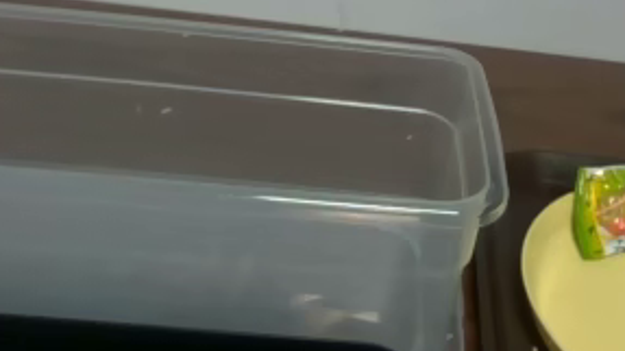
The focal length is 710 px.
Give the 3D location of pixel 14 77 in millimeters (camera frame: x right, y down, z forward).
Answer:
(-146, -49, 374)

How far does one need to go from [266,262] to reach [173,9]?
389mm

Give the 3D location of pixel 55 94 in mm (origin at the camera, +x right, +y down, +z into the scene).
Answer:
(-128, -41, 377)

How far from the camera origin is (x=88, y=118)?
0.38 metres

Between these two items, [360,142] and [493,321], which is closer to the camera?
[493,321]

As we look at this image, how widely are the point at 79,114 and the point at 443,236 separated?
213 mm

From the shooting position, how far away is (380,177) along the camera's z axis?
378 millimetres

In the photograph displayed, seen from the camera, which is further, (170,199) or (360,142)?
(360,142)

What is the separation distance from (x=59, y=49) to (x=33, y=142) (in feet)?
0.20

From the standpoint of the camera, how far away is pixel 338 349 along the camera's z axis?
0.874 ft

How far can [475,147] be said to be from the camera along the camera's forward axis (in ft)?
0.93

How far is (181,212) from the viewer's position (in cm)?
25.5

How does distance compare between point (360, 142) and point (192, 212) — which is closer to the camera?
point (192, 212)

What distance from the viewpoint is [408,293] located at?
28.4 cm

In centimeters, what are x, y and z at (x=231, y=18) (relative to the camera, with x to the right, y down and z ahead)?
(-6.5, -13.2, 60.4)

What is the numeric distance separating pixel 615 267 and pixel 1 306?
11.12 inches

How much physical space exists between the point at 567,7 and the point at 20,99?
16.12 inches

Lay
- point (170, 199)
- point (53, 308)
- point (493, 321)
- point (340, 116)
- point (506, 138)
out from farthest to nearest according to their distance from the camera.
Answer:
point (506, 138)
point (340, 116)
point (493, 321)
point (53, 308)
point (170, 199)

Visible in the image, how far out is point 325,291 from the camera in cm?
28.4

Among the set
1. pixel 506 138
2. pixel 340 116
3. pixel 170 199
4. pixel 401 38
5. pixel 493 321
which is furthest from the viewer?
pixel 401 38

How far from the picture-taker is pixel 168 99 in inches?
14.55

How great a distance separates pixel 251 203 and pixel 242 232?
0.01 metres

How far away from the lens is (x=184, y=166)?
1.301 ft
